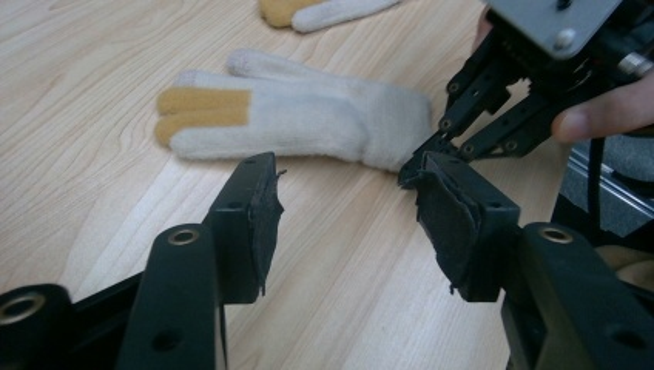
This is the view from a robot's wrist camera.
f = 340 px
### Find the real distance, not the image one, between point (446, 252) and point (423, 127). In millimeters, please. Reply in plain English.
Roughly 167 mm in a straight line.

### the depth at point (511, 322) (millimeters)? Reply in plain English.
About 72 mm.

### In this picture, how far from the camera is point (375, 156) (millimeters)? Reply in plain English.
Somewhere near 228 mm.

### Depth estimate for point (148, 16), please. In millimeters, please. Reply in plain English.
The camera is 281 mm from point (148, 16).

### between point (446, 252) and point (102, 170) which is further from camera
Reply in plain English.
Point (102, 170) is the farther one.

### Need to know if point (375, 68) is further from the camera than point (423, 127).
yes

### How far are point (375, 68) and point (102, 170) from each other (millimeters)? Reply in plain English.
I'd say 223 mm.

